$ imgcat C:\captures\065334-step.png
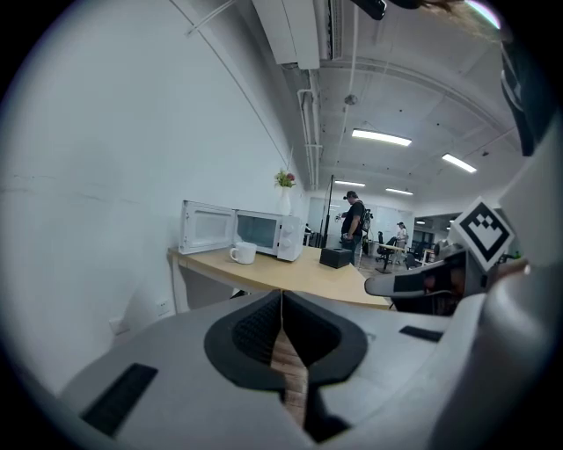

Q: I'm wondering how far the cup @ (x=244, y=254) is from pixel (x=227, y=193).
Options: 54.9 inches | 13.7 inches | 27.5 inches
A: 27.5 inches
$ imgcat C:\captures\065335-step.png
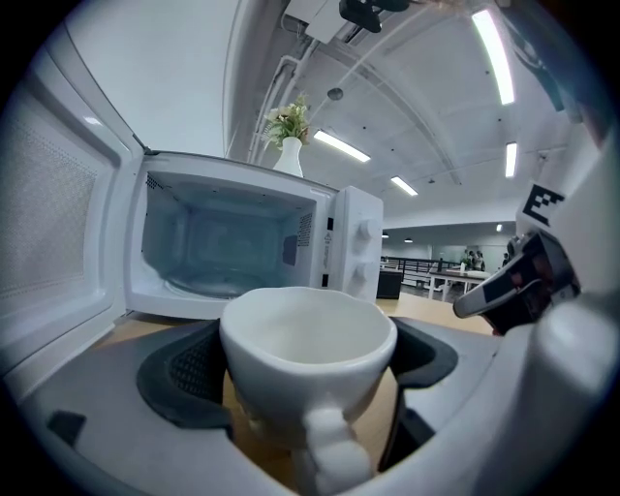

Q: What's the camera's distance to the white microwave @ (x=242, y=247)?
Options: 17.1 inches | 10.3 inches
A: 17.1 inches
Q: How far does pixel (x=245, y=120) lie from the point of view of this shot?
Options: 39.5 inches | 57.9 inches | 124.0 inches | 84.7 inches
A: 84.7 inches
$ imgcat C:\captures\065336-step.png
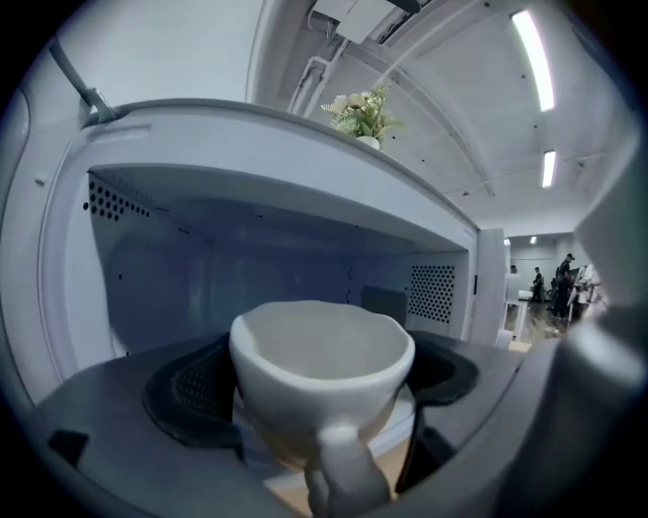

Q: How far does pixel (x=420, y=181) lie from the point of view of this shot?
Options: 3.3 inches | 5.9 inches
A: 3.3 inches
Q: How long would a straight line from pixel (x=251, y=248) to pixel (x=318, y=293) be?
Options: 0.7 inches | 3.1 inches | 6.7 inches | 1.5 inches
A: 6.7 inches
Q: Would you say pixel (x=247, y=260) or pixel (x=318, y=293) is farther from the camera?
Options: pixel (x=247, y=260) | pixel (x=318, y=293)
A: pixel (x=318, y=293)
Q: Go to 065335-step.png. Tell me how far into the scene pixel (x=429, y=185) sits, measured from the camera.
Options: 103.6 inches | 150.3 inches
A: 150.3 inches
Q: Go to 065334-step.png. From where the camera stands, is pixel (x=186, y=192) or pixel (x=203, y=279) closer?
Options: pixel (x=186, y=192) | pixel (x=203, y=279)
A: pixel (x=186, y=192)
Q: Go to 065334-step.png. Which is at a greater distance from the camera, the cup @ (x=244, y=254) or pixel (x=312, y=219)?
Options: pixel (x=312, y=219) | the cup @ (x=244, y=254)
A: pixel (x=312, y=219)
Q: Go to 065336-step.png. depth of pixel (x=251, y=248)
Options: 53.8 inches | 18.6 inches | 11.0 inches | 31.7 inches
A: 11.0 inches
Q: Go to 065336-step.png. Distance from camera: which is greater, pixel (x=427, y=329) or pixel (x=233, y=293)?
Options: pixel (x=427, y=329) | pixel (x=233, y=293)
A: pixel (x=233, y=293)
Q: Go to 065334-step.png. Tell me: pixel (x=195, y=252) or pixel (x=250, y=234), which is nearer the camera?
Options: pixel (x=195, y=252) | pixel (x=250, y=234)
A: pixel (x=195, y=252)
